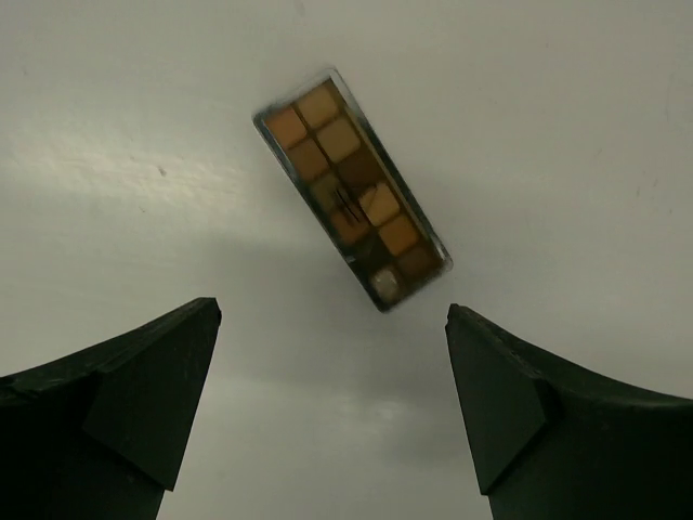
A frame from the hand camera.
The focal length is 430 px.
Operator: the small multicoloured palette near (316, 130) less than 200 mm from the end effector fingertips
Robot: Yes
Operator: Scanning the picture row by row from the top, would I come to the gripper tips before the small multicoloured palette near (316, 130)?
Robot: No
